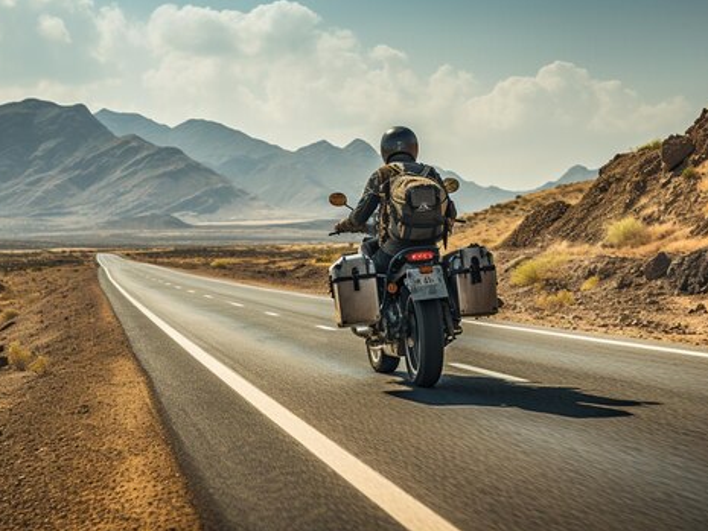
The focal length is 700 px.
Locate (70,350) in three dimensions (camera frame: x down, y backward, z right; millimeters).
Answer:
(1466, -11920, -4868)

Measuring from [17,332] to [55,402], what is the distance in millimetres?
12328

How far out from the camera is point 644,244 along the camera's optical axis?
66.9ft

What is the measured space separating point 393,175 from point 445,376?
86.0 inches

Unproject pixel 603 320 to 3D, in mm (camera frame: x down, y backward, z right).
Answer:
(1031, -13377, 4689)

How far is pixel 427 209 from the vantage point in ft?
21.3

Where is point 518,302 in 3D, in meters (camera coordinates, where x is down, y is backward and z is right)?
(0.92, -17.81, 4.13)

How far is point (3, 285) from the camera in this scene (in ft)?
139

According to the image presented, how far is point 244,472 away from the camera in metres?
4.23

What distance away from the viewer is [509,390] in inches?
258

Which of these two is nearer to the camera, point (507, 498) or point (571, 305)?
point (507, 498)

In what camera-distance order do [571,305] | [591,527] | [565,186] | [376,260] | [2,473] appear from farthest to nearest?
[565,186] > [571,305] > [376,260] > [2,473] > [591,527]

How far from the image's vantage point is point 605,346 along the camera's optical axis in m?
9.34

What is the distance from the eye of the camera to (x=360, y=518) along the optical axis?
339 cm

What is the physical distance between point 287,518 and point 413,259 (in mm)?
3661

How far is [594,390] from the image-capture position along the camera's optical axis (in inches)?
255

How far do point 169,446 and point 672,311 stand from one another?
11396 millimetres

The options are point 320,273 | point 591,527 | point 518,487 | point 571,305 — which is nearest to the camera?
point 591,527

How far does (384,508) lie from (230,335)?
9.07 m

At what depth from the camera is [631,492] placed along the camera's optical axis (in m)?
3.61

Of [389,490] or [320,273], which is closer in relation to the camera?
[389,490]

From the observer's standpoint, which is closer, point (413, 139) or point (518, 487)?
point (518, 487)

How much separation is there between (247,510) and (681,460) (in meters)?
2.51
